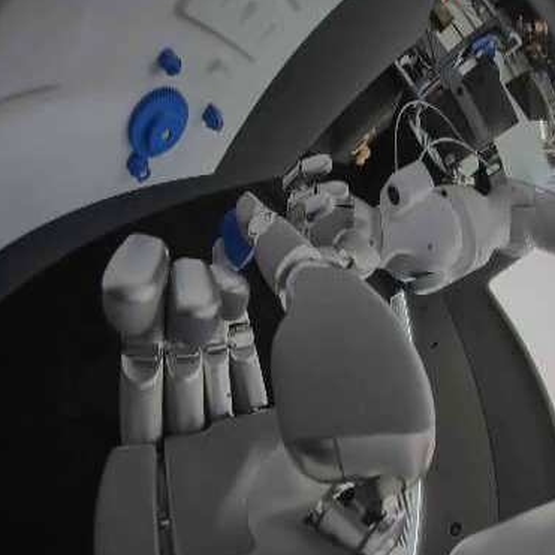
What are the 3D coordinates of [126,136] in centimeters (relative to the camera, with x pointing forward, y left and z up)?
(13.1, 13.2, 10.4)

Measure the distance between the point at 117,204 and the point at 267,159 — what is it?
0.354 metres

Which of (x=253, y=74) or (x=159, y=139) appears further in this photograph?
(x=253, y=74)

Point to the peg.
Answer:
(231,240)

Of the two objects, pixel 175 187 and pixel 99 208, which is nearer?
pixel 99 208

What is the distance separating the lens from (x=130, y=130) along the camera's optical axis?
12.5cm

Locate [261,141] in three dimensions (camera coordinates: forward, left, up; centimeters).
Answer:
(36.3, 3.0, 21.6)

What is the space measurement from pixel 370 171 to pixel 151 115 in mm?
2751

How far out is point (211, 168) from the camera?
0.296m

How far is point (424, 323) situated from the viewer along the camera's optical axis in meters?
1.963

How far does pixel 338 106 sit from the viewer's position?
46.7 centimetres

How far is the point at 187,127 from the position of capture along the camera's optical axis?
0.187 metres

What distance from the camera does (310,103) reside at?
0.358 meters

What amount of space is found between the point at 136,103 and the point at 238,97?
0.128 meters

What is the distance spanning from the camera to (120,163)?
0.146m

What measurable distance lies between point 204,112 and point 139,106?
0.082 meters

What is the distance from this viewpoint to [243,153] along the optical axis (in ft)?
1.154
